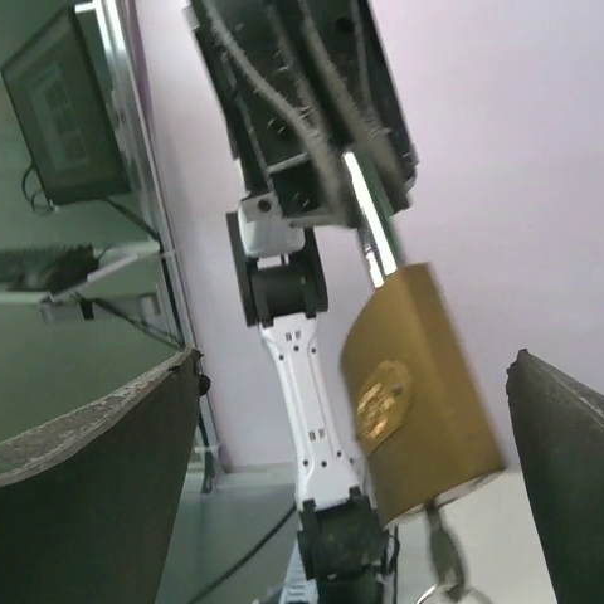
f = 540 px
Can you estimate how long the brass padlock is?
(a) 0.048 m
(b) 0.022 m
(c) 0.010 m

(a)

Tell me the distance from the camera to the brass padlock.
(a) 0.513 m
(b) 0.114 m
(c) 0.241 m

(b)

